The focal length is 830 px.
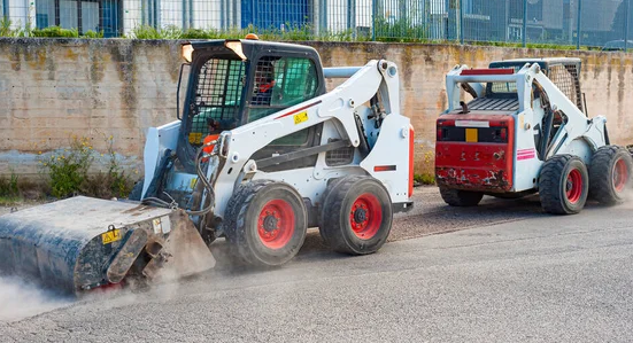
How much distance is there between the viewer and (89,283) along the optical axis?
6321mm

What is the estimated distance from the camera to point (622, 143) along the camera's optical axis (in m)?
17.4

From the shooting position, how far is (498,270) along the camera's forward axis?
24.8 feet

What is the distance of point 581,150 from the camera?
11.5 meters

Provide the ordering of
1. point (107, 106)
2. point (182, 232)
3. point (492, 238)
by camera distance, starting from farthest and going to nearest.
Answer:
point (107, 106) → point (492, 238) → point (182, 232)

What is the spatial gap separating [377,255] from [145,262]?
100 inches

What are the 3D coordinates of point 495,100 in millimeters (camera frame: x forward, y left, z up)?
(11159, -2422, 963)

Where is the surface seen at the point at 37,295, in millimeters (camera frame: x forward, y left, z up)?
(6525, 2203, -979)

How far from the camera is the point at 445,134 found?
10.8 m

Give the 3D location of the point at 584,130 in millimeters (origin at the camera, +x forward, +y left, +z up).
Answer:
(11331, -3673, 567)

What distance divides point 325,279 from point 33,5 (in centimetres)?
911

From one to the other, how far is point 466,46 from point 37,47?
7.23m

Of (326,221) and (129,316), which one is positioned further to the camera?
(326,221)

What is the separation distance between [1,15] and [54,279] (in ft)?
23.9

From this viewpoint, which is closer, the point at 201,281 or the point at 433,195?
the point at 201,281

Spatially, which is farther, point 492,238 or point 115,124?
point 115,124

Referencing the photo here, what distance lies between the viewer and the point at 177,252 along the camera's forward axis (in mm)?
6859

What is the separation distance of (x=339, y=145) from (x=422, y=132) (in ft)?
19.4

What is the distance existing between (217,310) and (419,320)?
151 centimetres

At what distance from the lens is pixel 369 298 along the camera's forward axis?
21.5 ft

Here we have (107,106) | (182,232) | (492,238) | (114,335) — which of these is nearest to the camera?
(114,335)

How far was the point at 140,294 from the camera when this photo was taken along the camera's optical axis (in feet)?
21.7

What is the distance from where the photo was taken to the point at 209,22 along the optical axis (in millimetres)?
13961
